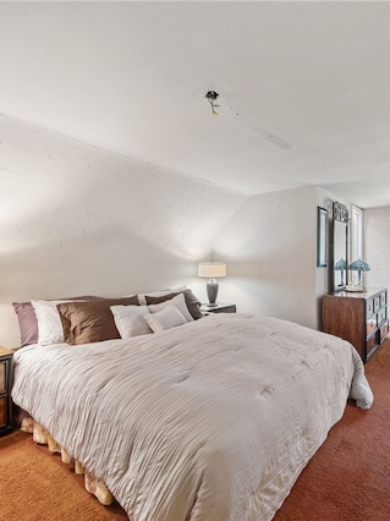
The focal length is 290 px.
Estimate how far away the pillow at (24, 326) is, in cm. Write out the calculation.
Edge pixels: (22, 302), (31, 344)
True size ~ 37.7 cm
Size in the image = sqrt((31 - 22)**2 + (344 - 302)**2) = 43 px
Depth = focal length * true size / size in the image = 290 * 37.7 / 43 = 254.3 cm
